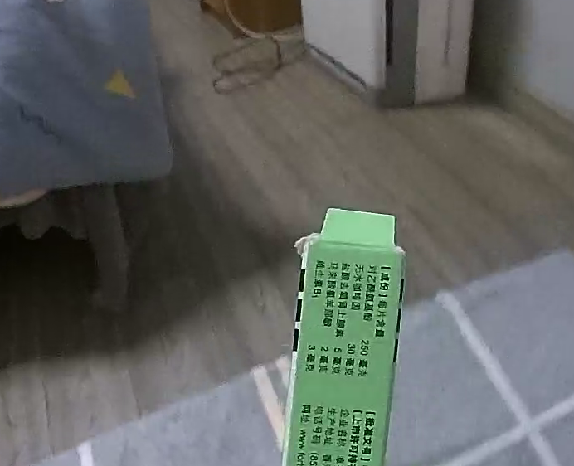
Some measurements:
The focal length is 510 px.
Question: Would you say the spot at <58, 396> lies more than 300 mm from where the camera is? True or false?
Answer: true

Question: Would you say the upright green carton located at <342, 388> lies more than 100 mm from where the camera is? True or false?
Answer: false

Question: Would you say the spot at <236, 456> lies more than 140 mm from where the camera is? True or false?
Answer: true

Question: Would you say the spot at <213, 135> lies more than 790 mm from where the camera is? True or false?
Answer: true

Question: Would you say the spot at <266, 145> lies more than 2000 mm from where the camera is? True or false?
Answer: false

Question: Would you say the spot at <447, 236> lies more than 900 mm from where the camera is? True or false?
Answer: false

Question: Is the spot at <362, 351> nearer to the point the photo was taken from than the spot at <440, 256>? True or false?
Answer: true

